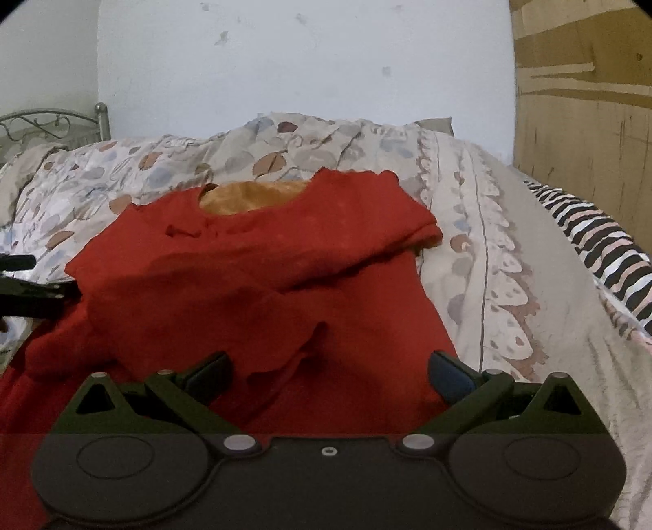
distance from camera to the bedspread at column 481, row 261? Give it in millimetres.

242 mm.

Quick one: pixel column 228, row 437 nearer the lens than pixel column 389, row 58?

Yes.

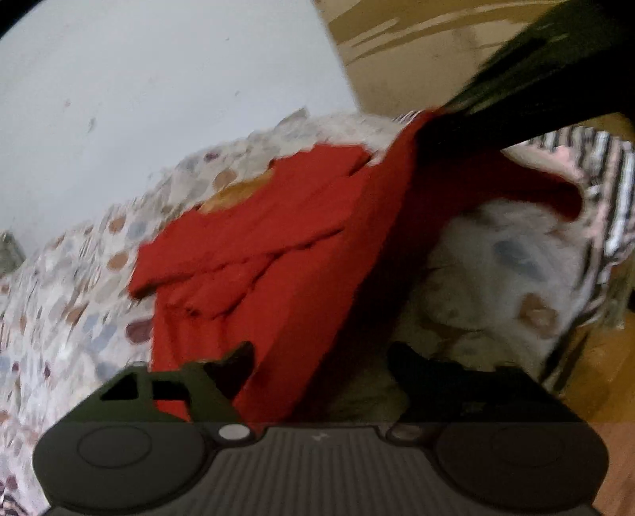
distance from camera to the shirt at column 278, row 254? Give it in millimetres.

291 mm.

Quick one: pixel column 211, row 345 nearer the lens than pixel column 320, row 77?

Yes.

